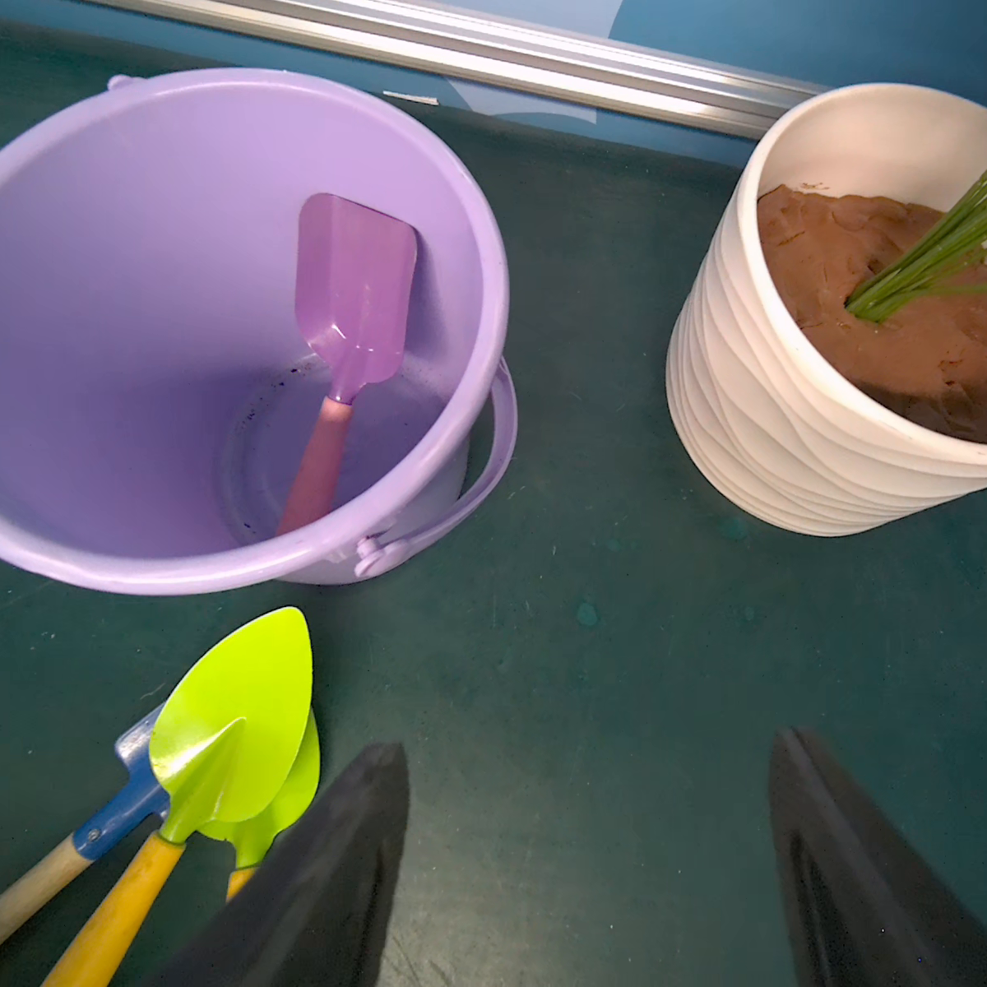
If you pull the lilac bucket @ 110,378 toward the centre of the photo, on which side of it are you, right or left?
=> right
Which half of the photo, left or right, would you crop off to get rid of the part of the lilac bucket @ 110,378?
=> left
